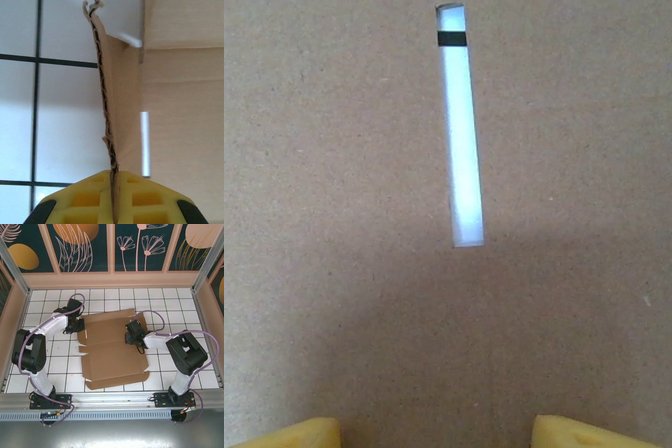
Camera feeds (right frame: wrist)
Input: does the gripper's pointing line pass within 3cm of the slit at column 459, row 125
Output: no
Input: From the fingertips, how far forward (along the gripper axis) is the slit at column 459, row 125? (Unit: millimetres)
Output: 35mm
